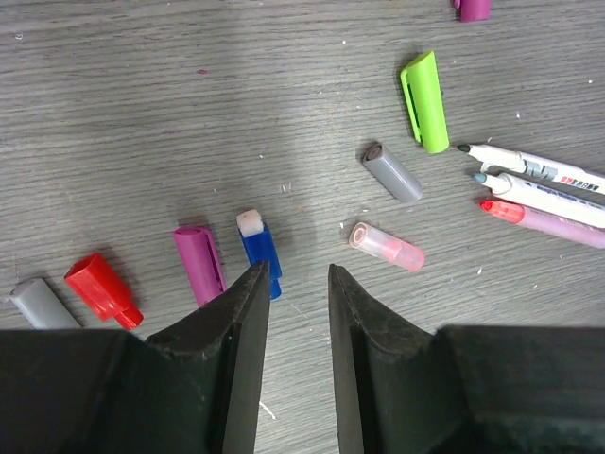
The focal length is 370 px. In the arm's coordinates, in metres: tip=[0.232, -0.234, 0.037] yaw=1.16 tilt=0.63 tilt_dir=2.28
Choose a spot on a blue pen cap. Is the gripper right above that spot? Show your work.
Blue pen cap: at (259, 246)
Where the gripper would land: (282, 249)
Offset right in the picture ≈ -0.012 m
Offset up in the picture ≈ 0.008 m
Picture right, in the arm's axes = (cos(yaw), sin(yaw)) = (cos(1.16), sin(1.16)) = (0.399, 0.917)
Picture up, in the arm's axes = (-sin(yaw), cos(yaw)) = (-0.917, 0.399)
Move = offset right × picture right + offset up × picture up = -0.012 × (0.399, 0.917) + 0.008 × (-0.917, 0.399) = (-0.012, -0.008) m
Goal = tip + move = (0.232, -0.234) + (-0.012, -0.008) = (0.220, -0.242) m
Length of the move = √((-0.012)² + (-0.008)²) = 0.014 m
Lined up (within 0.02 m)? 0.014 < 0.02, so yes
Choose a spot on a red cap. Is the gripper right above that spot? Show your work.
Red cap: at (91, 278)
Where the gripper would land: (282, 249)
Offset right in the picture ≈ -0.077 m
Offset up in the picture ≈ 0.001 m
Picture right, in the arm's axes = (cos(yaw), sin(yaw)) = (cos(1.16), sin(1.16)) = (0.399, 0.917)
Picture up, in the arm's axes = (-sin(yaw), cos(yaw)) = (-0.917, 0.399)
Move = offset right × picture right + offset up × picture up = -0.077 × (0.399, 0.917) + 0.001 × (-0.917, 0.399) = (-0.032, -0.070) m
Goal = tip + move = (0.232, -0.234) + (-0.032, -0.070) = (0.200, -0.304) m
Length of the move = √((-0.032)² + (-0.070)²) = 0.077 m
Lined up (within 0.02 m)? 0.077 ≥ 0.02, so no
